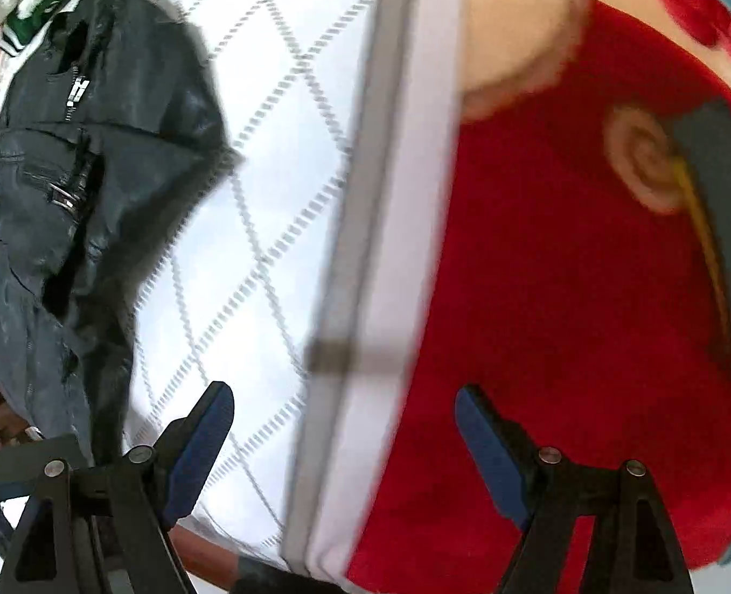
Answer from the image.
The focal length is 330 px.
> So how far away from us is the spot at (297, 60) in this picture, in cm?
14.6
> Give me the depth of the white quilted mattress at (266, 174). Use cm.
16.3
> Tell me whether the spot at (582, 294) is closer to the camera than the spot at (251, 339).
Yep
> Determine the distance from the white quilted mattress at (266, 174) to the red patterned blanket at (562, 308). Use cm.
16.6
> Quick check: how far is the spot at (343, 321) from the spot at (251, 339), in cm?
5.6
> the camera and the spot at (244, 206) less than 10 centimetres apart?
Nope
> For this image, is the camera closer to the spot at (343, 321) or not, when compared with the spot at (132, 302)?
Yep
